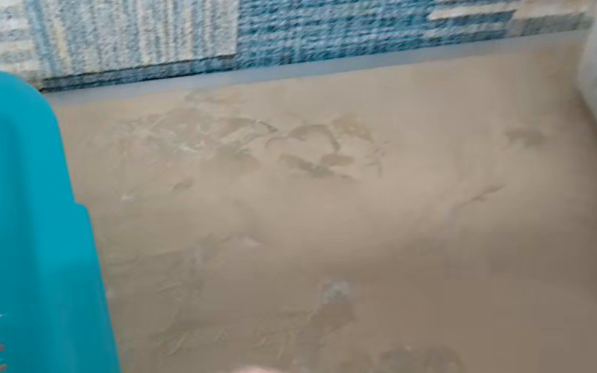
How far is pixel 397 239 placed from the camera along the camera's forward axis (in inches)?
10.95

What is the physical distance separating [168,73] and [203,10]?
48 mm

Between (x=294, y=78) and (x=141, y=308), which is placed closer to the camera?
(x=141, y=308)

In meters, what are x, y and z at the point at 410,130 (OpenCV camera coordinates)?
(0.063, -0.030, 0.327)

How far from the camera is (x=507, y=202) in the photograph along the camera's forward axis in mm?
306

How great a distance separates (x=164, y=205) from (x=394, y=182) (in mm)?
130

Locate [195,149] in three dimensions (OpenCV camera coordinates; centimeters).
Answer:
(-6.2, -2.0, 29.0)

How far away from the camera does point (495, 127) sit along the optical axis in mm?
339

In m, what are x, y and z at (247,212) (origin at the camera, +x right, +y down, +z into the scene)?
(-0.030, 0.013, 0.271)

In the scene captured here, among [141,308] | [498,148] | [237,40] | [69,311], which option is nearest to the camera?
[69,311]

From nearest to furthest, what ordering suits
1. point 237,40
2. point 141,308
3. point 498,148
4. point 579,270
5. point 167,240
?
point 141,308
point 167,240
point 579,270
point 498,148
point 237,40

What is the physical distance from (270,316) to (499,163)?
0.167m

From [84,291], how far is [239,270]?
0.136m

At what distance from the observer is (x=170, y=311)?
23.0 cm

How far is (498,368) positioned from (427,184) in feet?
0.326

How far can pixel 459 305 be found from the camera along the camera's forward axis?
262mm

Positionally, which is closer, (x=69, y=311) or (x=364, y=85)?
(x=69, y=311)

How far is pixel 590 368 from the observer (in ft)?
0.837

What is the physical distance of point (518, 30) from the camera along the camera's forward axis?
1.412 ft

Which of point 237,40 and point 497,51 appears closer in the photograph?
point 237,40

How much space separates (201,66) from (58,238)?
0.805 ft

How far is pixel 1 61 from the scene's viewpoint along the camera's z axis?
297 mm

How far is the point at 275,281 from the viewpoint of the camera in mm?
250
